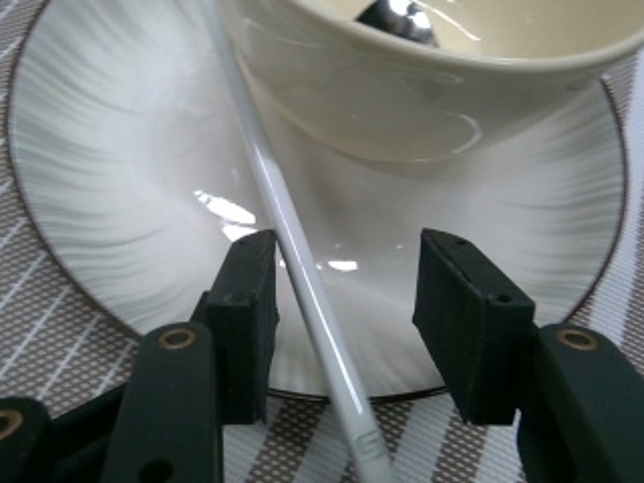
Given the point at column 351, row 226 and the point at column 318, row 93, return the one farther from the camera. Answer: point at column 351, row 226
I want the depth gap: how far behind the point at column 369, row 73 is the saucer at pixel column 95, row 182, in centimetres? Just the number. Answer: 3.8
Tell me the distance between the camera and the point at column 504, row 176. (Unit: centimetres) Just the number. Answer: 15.3
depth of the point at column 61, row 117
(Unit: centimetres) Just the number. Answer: 12.3
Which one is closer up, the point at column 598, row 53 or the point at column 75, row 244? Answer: point at column 598, row 53
